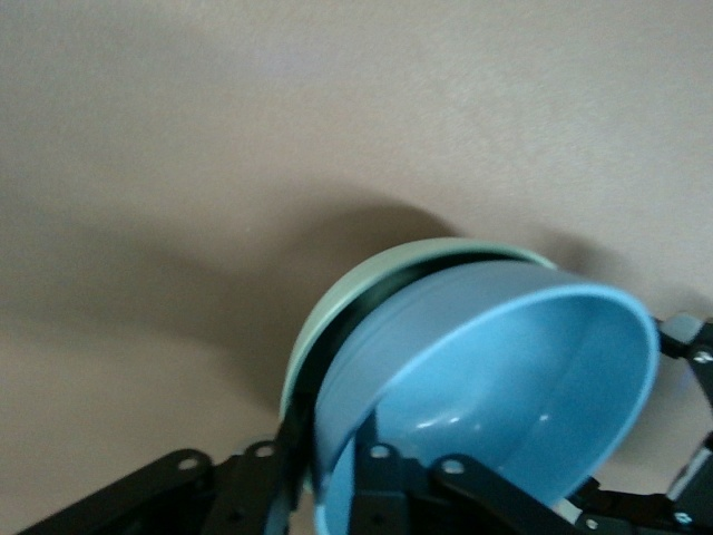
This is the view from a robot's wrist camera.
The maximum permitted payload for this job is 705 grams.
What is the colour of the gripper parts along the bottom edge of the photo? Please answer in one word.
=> Black
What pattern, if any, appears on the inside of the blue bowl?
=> No pattern; plain and glossy
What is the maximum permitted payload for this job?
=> The maximum permitted payload is 705 grams.
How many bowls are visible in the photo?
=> There are two bowls visible.
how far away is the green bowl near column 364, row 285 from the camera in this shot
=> 6.0 in or so.
